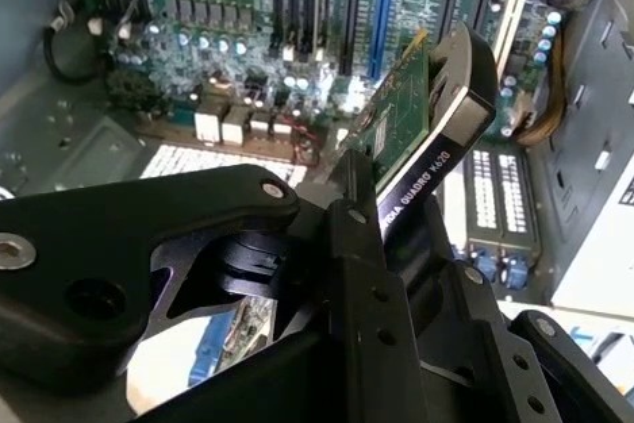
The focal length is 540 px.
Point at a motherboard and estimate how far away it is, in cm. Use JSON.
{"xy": [261, 11], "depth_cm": 36.1}
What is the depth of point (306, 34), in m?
0.364
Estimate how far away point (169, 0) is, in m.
0.356
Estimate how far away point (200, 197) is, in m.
0.095
